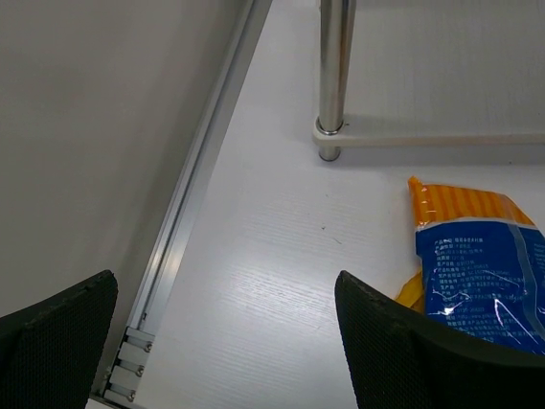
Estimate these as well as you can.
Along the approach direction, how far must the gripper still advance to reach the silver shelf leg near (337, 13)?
0.203m

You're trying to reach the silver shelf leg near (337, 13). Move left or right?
right

